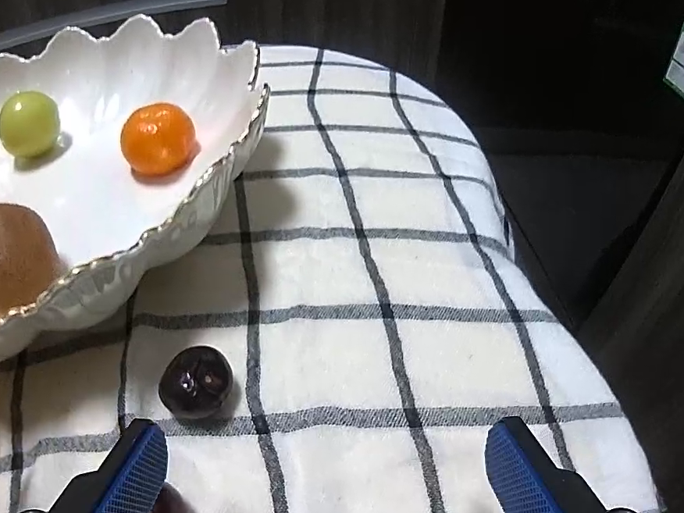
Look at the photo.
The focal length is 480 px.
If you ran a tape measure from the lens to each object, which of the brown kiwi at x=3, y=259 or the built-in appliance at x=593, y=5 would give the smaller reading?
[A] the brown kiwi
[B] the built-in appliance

A

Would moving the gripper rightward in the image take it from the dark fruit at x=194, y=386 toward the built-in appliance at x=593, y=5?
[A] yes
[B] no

A

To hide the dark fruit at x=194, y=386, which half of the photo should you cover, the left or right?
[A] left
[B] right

A

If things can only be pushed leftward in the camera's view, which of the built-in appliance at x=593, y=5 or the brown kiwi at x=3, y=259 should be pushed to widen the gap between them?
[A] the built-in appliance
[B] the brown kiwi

B

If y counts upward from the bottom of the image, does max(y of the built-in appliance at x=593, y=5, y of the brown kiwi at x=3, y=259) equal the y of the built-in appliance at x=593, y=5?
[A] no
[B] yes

B

